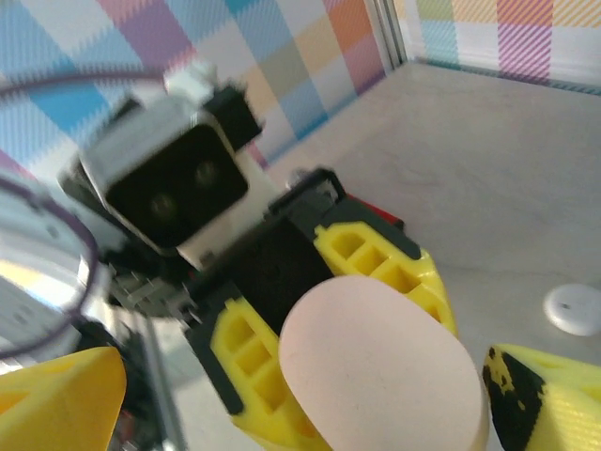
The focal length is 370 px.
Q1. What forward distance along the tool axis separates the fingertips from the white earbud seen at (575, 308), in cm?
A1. 20 cm

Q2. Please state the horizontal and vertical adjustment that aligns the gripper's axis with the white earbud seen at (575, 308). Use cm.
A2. right 25 cm / down 14 cm

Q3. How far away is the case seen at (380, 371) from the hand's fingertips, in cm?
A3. 2 cm

